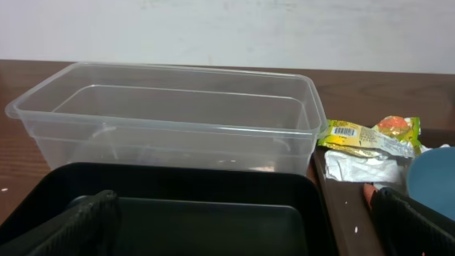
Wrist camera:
- gripper pushed 0.25 m where it points... still short of the black bin at x=188, y=206? Return a boolean.
- False
- gripper pushed 0.12 m where it points... still short of the wrappers at x=368, y=132? Return a boolean.
- True
- In which direction and by how much should the end effector translate sideways to align with the wrappers at x=368, y=132? Reply in plain English.
- From here, 0.162 m right.
- hmm, the black bin at x=188, y=206... left of my hand or right? Reply in plain English.
- For the black bin at x=188, y=206, it's left.
